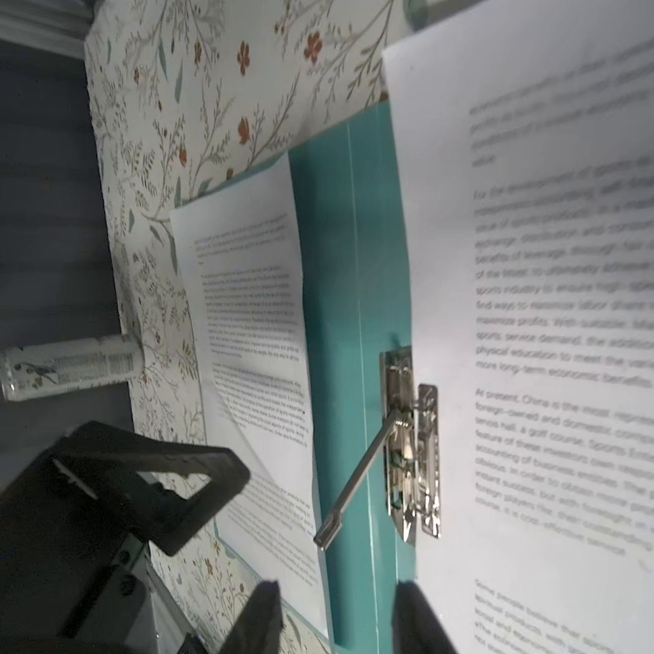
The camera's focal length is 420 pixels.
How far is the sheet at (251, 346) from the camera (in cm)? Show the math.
Physical size ~ 30.0 cm
Edges: (229, 188), (289, 604)
Size in the image = sqrt((289 - 229)**2 + (604 - 188)**2) = 420 px
Distance = focal length * physical size / size in the image = 420 * 30.0 / 420 = 30.0 cm
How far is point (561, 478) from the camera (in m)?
0.153
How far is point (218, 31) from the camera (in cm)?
28.9
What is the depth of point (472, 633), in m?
0.196
